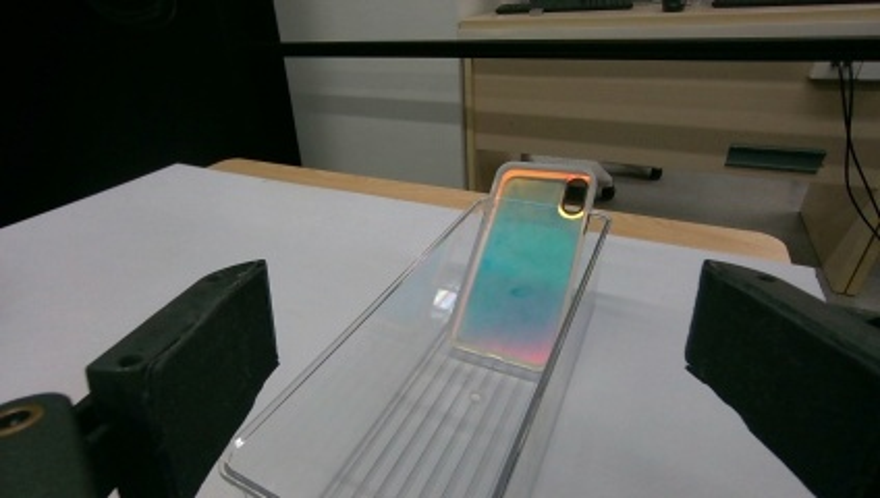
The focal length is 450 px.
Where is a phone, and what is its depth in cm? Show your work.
Location: (517, 289)
Endpoints: (496, 359), (555, 165)
Size in the image = sqrt((555 - 496)^2 + (359 - 165)^2) = 203 px
True size ≈ 14.7 cm
Distance = focal length * true size / size in the image = 450 * 14.7 / 203 = 32.6 cm
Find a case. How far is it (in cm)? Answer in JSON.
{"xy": [401, 420], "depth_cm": 25.9}
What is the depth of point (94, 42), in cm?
114.1
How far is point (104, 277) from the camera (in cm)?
41.6
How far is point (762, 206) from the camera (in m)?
1.818
